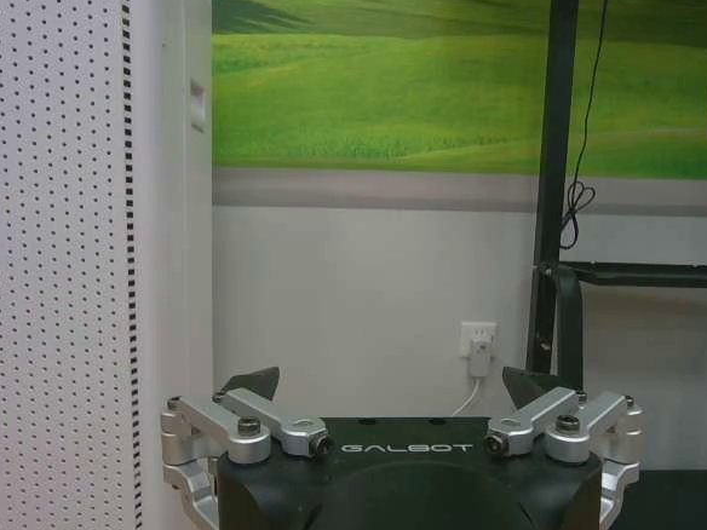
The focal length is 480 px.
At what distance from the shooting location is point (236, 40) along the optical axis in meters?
1.025

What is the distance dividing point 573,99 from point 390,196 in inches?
18.19

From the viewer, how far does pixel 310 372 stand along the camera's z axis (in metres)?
1.115

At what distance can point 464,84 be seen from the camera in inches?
41.14

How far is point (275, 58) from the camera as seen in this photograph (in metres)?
1.031

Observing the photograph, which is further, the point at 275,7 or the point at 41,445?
the point at 275,7

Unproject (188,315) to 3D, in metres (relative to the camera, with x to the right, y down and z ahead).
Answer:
(-0.247, 0.076, 0.721)

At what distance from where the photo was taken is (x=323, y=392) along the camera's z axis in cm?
112.2

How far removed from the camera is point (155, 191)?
60.4cm

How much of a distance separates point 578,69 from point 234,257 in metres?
0.873

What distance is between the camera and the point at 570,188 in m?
1.061

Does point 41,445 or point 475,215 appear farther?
point 475,215

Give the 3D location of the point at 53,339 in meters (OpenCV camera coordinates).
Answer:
(-0.368, 0.092, 0.594)

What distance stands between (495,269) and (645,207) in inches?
14.91

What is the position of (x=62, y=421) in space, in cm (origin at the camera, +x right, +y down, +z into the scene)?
(-36.5, 19.7, 60.6)

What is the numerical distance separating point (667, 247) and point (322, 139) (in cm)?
84.1

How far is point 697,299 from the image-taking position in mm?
1115

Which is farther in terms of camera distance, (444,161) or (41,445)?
(444,161)

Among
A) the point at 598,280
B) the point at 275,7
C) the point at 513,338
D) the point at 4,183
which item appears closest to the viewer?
the point at 4,183

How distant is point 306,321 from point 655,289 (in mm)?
829

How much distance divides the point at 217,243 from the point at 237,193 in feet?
0.401

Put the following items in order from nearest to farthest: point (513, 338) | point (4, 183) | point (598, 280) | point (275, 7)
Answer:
1. point (4, 183)
2. point (598, 280)
3. point (275, 7)
4. point (513, 338)

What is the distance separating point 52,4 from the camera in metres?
0.551
